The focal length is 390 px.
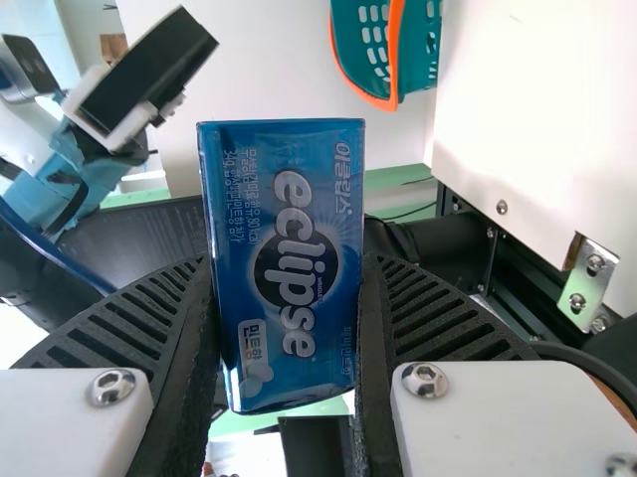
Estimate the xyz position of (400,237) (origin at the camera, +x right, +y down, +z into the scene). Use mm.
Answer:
(86, -1, 417)

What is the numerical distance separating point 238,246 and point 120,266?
2.529 ft

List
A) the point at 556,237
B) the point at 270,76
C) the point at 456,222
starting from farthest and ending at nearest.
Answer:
1. the point at 270,76
2. the point at 456,222
3. the point at 556,237

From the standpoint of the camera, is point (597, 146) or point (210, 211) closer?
point (210, 211)

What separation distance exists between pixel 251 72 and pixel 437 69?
1.229 feet

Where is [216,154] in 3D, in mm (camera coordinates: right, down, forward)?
(-23, -19, 87)

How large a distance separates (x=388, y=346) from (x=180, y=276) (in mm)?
59

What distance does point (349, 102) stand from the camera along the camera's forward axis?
0.75 meters

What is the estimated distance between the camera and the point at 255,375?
100mm

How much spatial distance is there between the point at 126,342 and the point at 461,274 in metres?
0.40

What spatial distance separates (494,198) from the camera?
385mm

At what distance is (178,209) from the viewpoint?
71.3 cm

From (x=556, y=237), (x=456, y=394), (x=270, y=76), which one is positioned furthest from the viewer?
(x=270, y=76)

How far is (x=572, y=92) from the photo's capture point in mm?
275

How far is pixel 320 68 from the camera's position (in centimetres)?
71.1

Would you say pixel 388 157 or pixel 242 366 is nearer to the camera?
pixel 242 366

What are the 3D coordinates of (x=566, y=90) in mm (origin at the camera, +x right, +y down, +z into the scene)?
(179, -106, 279)

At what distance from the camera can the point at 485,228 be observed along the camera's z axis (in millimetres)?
419

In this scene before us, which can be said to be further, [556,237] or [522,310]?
[522,310]

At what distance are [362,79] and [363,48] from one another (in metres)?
0.05

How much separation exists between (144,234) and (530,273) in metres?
0.64

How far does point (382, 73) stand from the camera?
0.62 metres

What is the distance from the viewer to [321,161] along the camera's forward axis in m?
0.09
